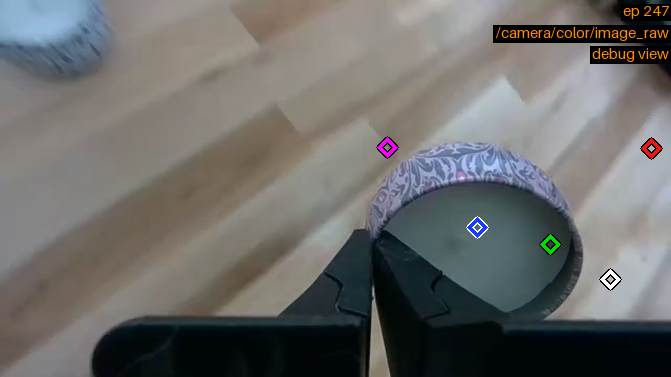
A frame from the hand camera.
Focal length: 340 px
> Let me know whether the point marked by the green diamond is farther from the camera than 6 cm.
yes
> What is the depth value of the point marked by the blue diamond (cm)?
The point marked by the blue diamond sits about 10.8 cm away.
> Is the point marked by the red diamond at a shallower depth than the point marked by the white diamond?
no
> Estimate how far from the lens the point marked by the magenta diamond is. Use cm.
Estimated at 25.8 cm.
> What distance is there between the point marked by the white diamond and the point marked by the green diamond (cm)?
Somewhere around 25.4 cm.
